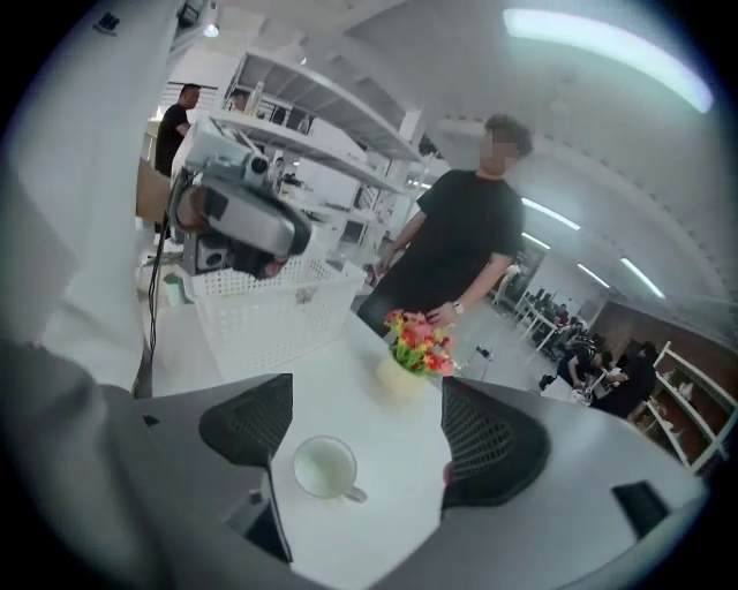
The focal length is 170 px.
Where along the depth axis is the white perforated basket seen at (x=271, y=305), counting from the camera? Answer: Looks like 25.7 cm.
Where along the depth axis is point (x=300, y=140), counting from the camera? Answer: Looks like 84.8 cm.
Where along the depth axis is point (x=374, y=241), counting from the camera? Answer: Looks like 248.6 cm.
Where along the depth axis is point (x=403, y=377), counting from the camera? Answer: Looks like 38.3 cm.
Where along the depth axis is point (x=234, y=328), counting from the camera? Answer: Looks like 22.6 cm.
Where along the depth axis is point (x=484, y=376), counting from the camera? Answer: Looks like 190.8 cm.
